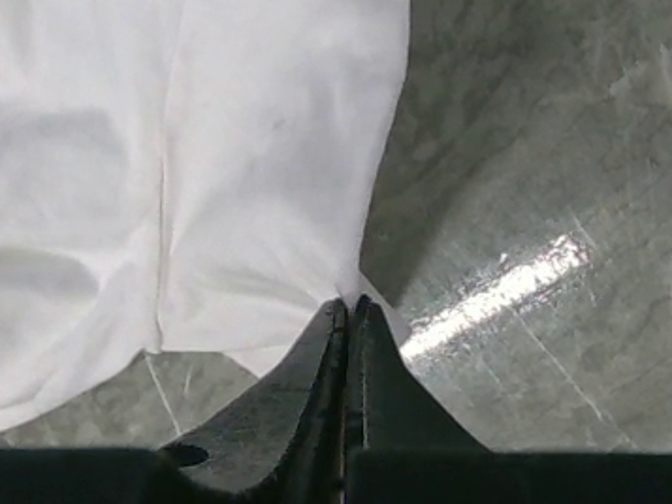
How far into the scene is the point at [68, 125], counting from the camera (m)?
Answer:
0.289 m
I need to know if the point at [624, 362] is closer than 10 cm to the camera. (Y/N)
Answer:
N
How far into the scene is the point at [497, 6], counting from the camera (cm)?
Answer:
22.5 cm
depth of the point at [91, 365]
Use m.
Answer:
0.321 m
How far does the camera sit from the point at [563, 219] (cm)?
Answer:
24.0 cm
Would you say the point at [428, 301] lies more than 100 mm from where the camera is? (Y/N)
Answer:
Y
